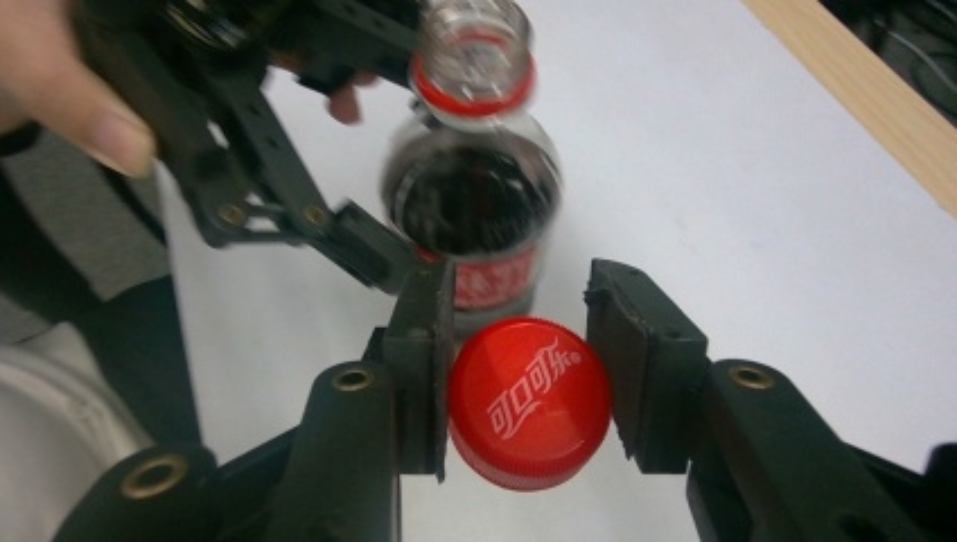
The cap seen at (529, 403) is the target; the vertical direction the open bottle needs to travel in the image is down.
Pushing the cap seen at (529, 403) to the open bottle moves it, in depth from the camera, farther
